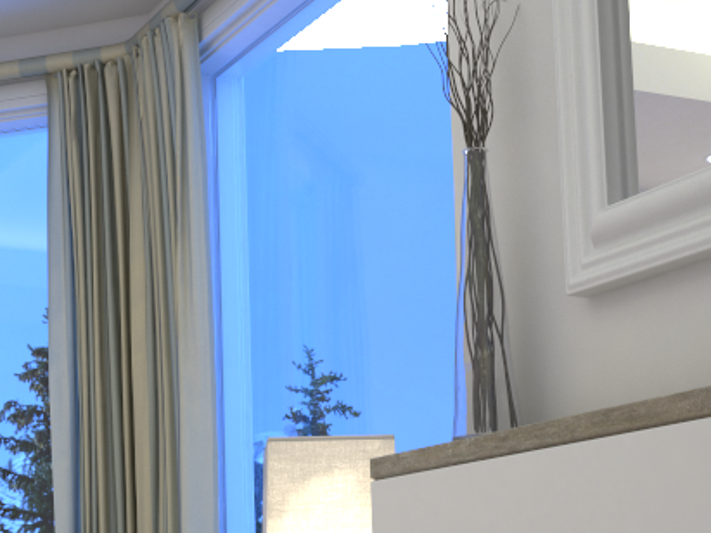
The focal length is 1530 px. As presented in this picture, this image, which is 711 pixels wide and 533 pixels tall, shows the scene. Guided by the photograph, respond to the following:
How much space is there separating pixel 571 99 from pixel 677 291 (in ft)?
0.88

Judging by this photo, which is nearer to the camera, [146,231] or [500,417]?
[500,417]

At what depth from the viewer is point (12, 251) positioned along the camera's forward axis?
404 cm

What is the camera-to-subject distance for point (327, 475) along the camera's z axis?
224 centimetres

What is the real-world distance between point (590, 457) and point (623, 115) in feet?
1.27

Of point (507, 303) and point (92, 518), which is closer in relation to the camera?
point (507, 303)

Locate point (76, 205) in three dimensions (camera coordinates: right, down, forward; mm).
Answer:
(-706, -158, 3886)

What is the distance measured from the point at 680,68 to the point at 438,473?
1.69 feet

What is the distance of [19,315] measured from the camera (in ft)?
13.1

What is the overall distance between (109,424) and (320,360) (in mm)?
793

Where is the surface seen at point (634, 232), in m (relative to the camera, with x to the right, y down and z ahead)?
(0.29, -0.03, 1.66)

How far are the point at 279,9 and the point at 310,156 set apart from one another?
357mm

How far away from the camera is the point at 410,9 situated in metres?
3.04

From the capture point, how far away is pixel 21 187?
13.4ft

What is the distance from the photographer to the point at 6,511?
3885 millimetres

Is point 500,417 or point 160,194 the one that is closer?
point 500,417

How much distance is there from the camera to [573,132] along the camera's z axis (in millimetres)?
1763

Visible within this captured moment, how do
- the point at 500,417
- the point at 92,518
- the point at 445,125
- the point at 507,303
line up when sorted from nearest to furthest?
1. the point at 500,417
2. the point at 507,303
3. the point at 445,125
4. the point at 92,518

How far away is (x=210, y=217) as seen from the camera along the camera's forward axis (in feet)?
12.3

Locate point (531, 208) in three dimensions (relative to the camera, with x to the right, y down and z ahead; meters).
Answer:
(0.20, -0.06, 1.86)

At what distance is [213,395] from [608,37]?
74.8 inches

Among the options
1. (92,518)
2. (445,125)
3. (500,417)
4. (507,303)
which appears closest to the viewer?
(500,417)

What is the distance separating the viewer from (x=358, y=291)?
311cm
